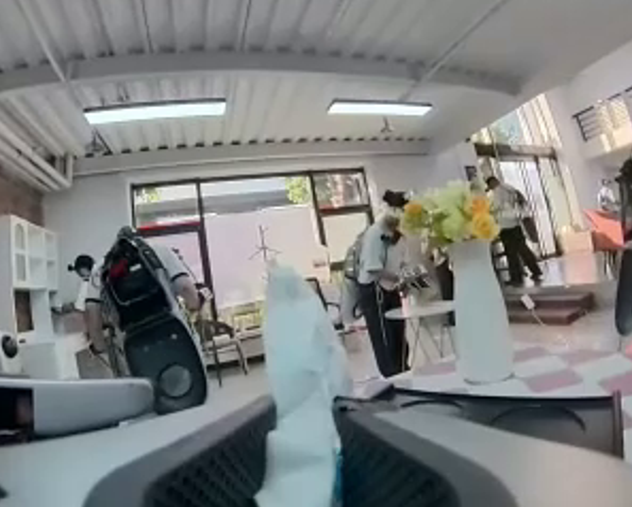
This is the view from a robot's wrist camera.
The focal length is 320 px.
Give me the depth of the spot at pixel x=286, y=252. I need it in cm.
about 445.4 cm

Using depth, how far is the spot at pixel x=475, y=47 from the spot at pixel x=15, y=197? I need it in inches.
about 206.0 in

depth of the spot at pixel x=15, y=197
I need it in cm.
about 276.6 cm

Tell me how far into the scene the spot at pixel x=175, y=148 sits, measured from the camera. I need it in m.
about 3.942 m

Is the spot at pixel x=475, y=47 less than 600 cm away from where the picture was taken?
yep

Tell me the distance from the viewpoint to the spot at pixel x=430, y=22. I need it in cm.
about 235.1 cm

